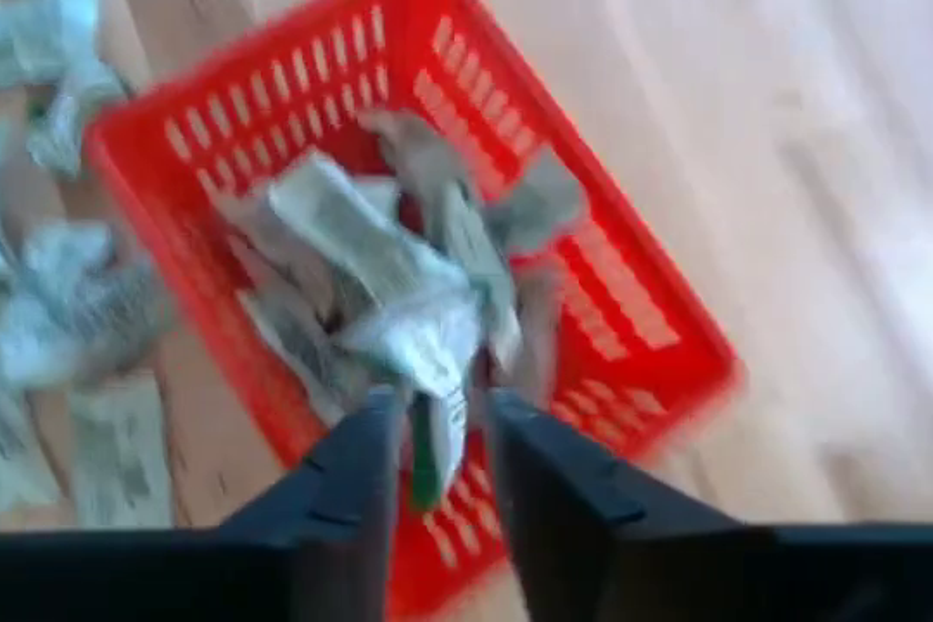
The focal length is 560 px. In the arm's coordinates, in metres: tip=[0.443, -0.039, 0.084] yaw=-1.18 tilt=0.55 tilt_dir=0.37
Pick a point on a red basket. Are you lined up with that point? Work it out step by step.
Red basket: at (420, 260)
Where the gripper would land: (430, 413)
Gap right in the image ≈ -0.002 m
Gap up in the image ≈ 0.043 m
Image right, in the arm's axes = (cos(yaw), sin(yaw)) = (cos(-1.18), sin(-1.18)) = (0.381, -0.925)
Image up, in the arm's axes = (-sin(yaw), cos(yaw)) = (0.925, 0.381)
Move = gap right × image right + gap up × image up = -0.002 × (0.381, -0.925) + 0.043 × (0.925, 0.381) = (0.039, 0.018) m
Target = tip + move = (0.443, -0.039) + (0.039, 0.018) = (0.482, -0.021) m
Length of the move = √(0.039² + 0.018²) = 0.043 m
Lined up (within 0.02 m)? 0.043 ≥ 0.02, so no
